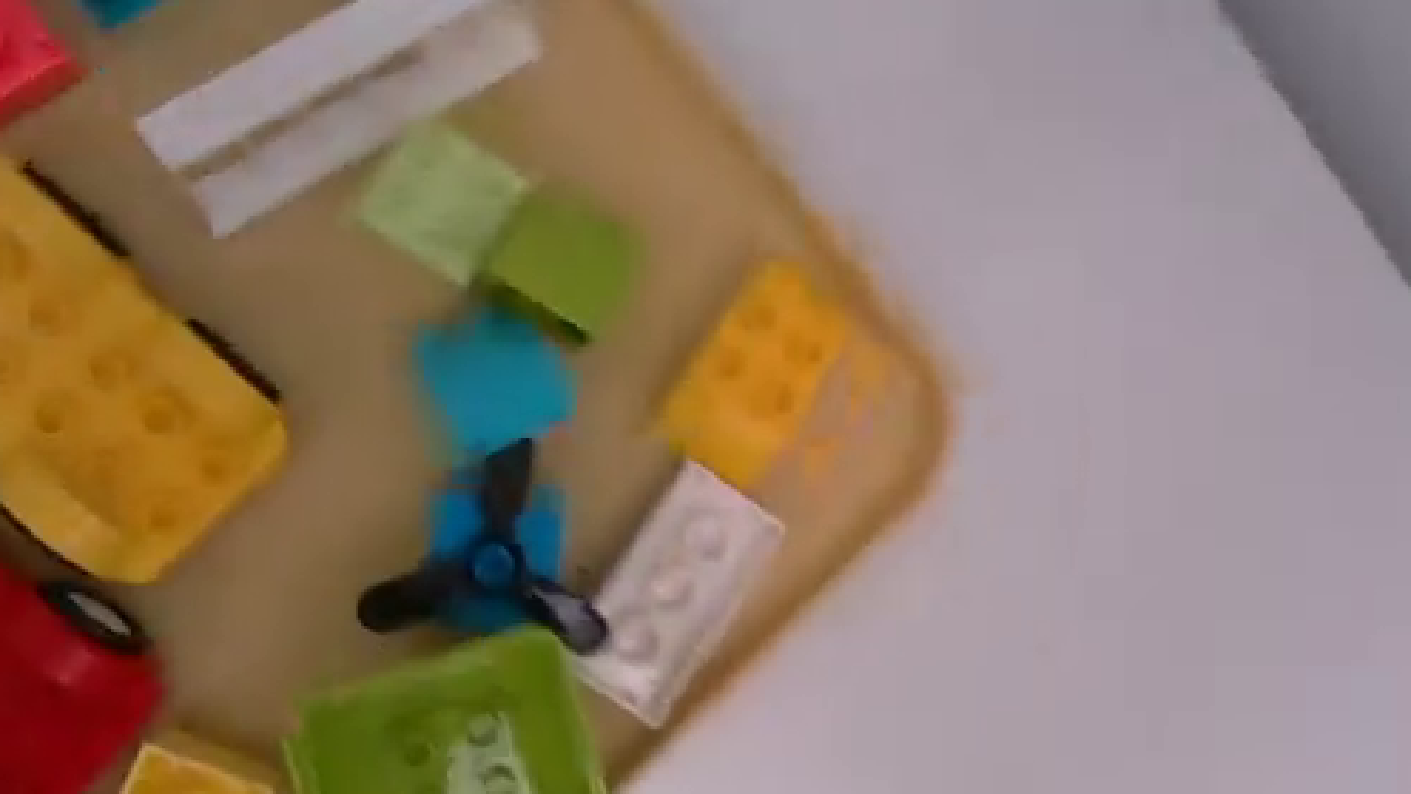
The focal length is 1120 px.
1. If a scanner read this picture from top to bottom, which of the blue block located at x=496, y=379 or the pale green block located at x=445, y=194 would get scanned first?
The pale green block.
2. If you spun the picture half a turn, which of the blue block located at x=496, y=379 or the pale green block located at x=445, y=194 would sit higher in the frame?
The blue block.
